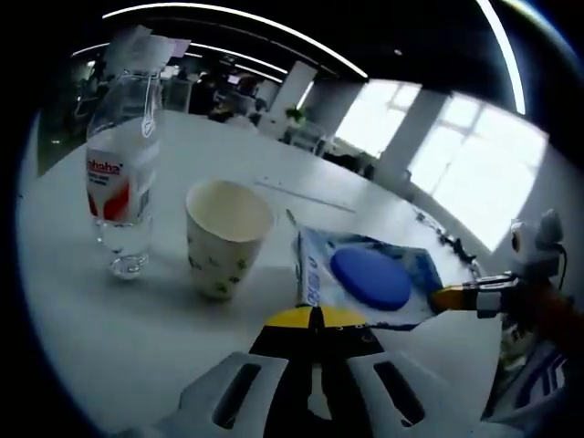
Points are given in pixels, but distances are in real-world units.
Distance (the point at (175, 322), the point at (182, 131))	556 mm
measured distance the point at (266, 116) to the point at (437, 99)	2735 mm
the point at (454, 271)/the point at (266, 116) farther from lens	The point at (266, 116)
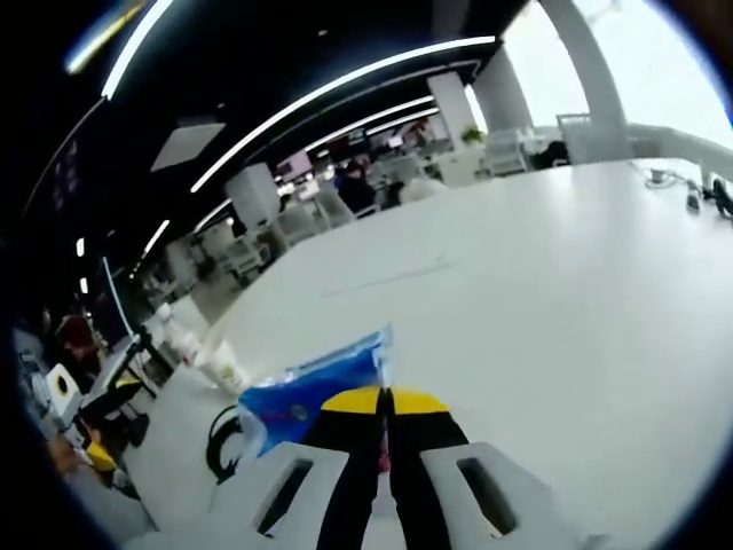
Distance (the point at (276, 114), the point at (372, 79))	2063 mm
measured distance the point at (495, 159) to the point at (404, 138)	3191 mm
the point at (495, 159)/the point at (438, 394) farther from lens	The point at (495, 159)
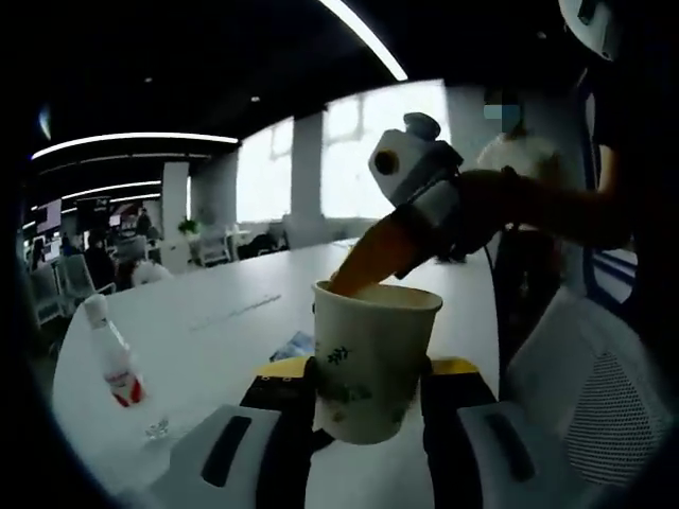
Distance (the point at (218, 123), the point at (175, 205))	2303 mm
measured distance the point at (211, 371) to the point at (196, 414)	98 mm
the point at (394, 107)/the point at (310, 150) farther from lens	The point at (310, 150)
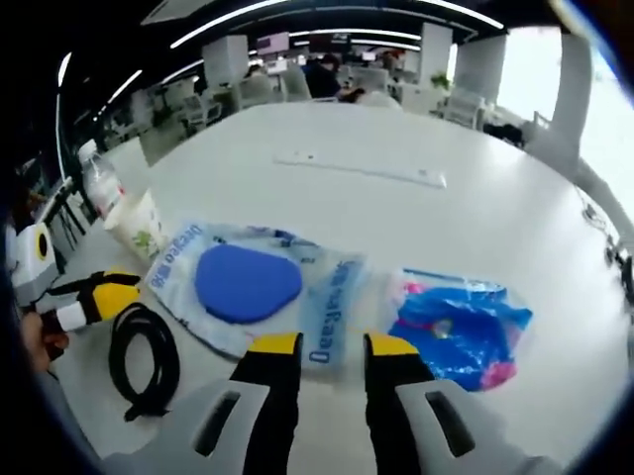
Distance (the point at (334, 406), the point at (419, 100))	3088 mm
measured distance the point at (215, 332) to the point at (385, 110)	822 mm
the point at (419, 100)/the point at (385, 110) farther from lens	The point at (419, 100)
